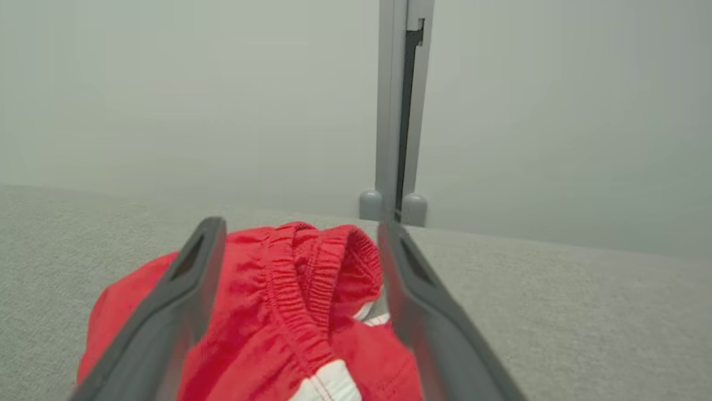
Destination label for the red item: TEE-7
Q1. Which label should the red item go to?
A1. The red item should go to TEE-7.

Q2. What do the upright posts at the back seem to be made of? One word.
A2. Metal

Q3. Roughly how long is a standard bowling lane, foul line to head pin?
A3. About 18 metres (60 feet)

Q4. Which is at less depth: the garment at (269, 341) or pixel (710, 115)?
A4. the garment at (269, 341)

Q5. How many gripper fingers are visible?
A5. Two gripper fingers

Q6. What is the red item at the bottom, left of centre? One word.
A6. Clothing

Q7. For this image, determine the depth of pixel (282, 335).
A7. 162 mm

